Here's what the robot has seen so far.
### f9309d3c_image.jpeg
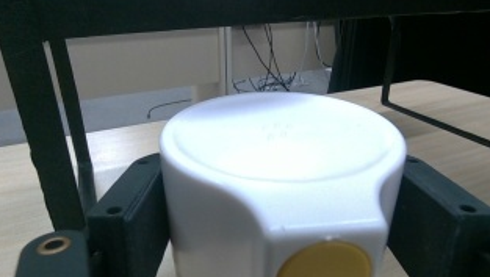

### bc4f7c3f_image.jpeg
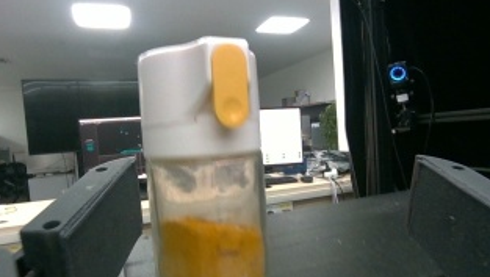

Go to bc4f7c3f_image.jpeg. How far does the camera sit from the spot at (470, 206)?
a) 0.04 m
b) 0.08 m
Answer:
b
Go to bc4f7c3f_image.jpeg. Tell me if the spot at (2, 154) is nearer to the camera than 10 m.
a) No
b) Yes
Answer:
b
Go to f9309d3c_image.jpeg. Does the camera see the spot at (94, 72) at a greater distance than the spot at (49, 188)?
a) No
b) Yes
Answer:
b
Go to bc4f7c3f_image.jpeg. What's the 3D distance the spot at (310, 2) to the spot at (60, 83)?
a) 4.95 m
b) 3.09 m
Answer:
b
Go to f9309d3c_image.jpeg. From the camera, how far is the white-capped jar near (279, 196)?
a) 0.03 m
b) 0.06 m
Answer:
b
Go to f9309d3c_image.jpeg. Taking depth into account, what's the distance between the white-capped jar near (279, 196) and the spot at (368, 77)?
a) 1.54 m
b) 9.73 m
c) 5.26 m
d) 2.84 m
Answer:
a
